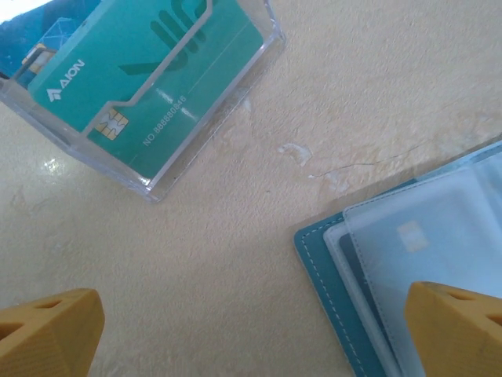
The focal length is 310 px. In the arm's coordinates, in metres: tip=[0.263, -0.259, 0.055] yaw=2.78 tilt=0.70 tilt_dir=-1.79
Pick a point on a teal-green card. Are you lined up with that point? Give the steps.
Teal-green card: pixel (174, 82)
Going straight down, the gripper lands at: (261, 286)
Error right in the picture ≈ -0.034 m
Error up in the picture ≈ 0.085 m
Picture right, in the arm's axes = (cos(yaw), sin(yaw)) = (cos(2.78), sin(2.78)) = (-0.935, 0.354)
Picture up, in the arm's axes = (-sin(yaw), cos(yaw)) = (-0.354, -0.935)
Move = error right · picture right + error up · picture up = -0.034 · (-0.935, 0.354) + 0.085 · (-0.354, -0.935) = (0.002, -0.092) m
Goal = tip + move = (0.263, -0.259) + (0.002, -0.092) = (0.265, -0.351) m
Length of the move = √(0.002² + (-0.092)²) = 0.092 m
Lined up (within 0.02 m)? 0.092 ≥ 0.02, so no
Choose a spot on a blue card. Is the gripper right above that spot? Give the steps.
Blue card: pixel (59, 32)
Going straight down, the gripper lands at: (261, 286)
Error right in the picture ≈ -0.076 m
Error up in the picture ≈ 0.099 m
Picture right, in the arm's axes = (cos(yaw), sin(yaw)) = (cos(2.78), sin(2.78)) = (-0.935, 0.354)
Picture up, in the arm's axes = (-sin(yaw), cos(yaw)) = (-0.354, -0.935)
Move = error right · picture right + error up · picture up = -0.076 · (-0.935, 0.354) + 0.099 · (-0.354, -0.935) = (0.036, -0.119) m
Goal = tip + move = (0.263, -0.259) + (0.036, -0.119) = (0.299, -0.378) m
Length of the move = √(0.036² + (-0.119)²) = 0.124 m
Lined up (within 0.02 m)? 0.124 ≥ 0.02, so no
